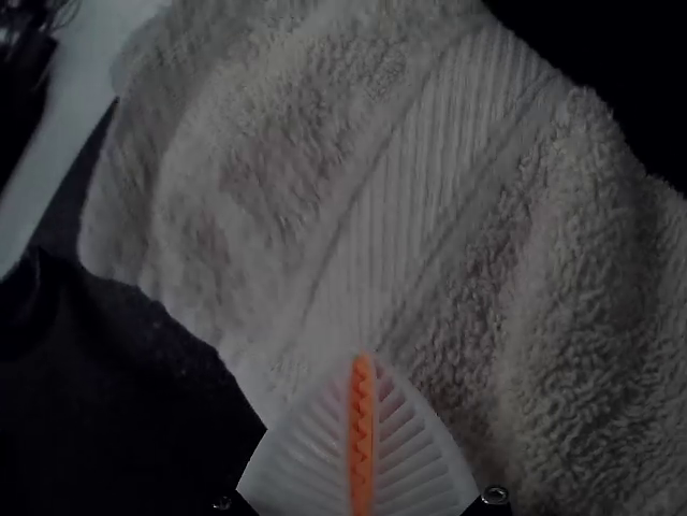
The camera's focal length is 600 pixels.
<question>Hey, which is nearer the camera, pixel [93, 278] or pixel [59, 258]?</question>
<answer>pixel [93, 278]</answer>
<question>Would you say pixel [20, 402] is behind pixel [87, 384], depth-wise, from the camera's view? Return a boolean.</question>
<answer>True</answer>
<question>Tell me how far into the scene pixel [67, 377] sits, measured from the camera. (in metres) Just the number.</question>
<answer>0.272</answer>
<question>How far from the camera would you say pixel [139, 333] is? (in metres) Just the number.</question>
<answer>0.236</answer>
